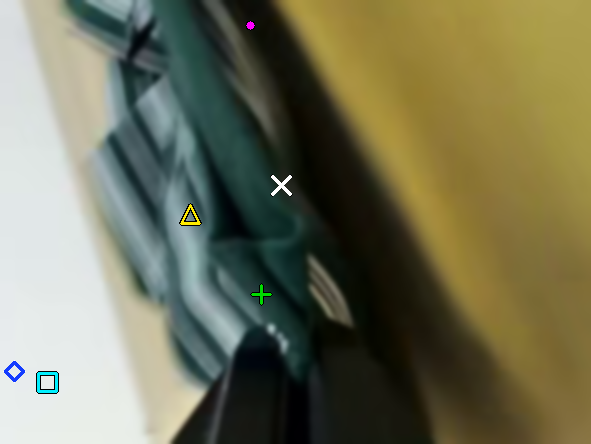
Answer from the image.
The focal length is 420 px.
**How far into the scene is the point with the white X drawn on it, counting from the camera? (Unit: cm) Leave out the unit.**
10.7

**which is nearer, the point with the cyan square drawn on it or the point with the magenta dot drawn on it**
point with the magenta dot drawn on it

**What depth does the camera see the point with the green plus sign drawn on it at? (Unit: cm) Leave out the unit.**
8.5

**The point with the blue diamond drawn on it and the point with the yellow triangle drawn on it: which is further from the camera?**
point with the blue diamond drawn on it

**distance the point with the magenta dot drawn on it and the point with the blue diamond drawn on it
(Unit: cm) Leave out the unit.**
55.2

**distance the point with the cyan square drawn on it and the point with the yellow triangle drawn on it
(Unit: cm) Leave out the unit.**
55.5

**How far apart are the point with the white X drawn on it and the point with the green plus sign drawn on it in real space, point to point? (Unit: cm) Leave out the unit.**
3.3

